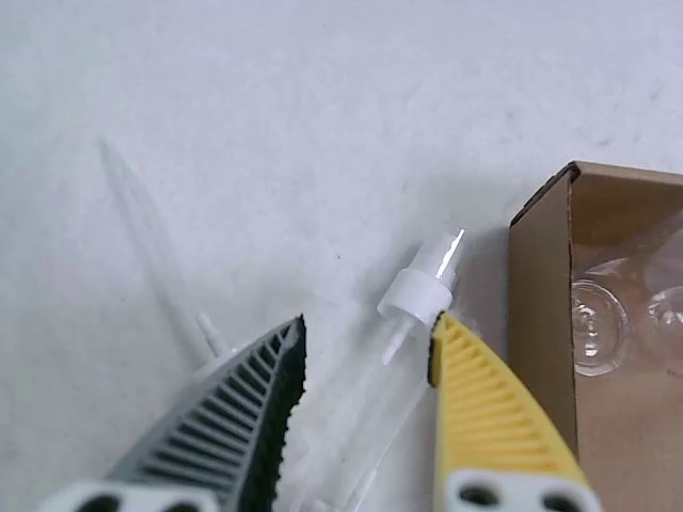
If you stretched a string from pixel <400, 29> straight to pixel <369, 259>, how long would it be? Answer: Around 12.9 cm.
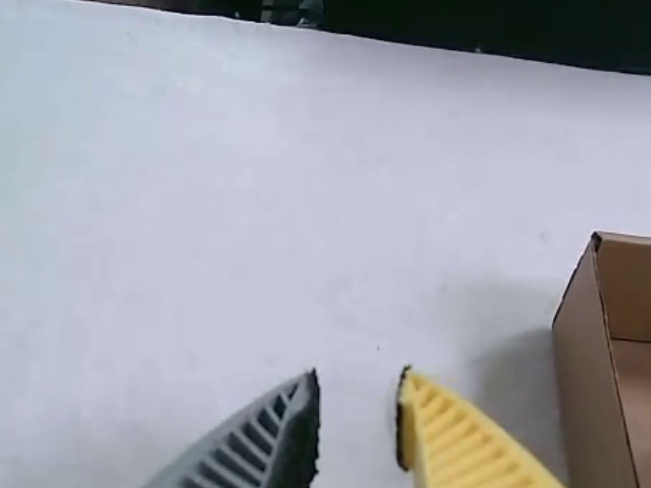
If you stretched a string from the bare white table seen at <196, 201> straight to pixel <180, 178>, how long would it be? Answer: Around 1.9 cm.
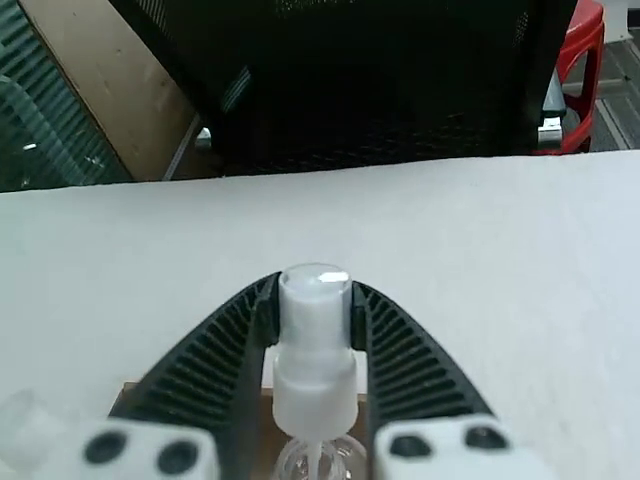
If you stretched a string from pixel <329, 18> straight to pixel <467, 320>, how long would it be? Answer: Around 32.2 cm.
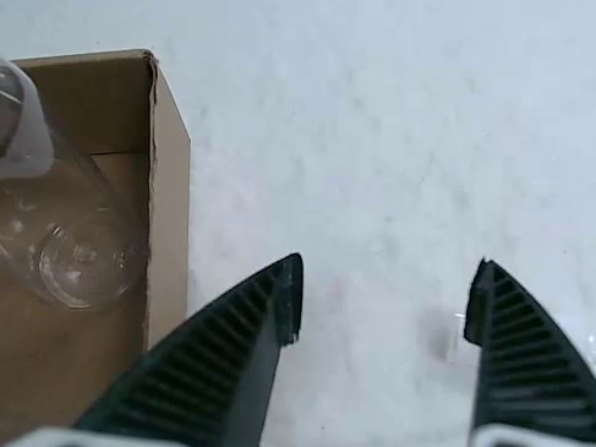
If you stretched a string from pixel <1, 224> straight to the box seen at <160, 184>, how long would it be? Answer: Around 8.4 cm.
